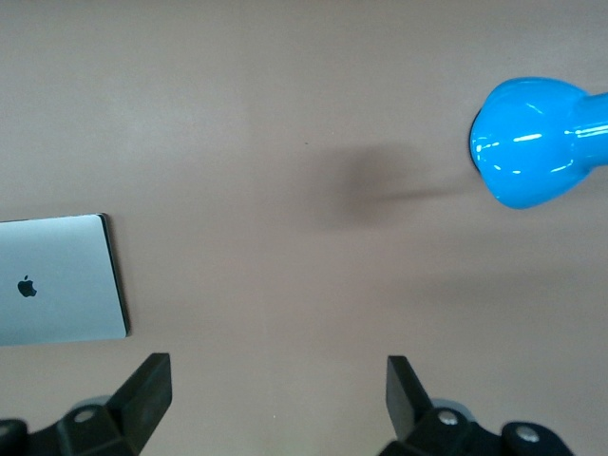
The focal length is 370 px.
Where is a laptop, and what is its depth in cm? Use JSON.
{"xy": [60, 290], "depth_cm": 59.8}
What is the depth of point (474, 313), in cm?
58.5
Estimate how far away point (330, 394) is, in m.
0.621
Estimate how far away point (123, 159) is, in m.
0.564
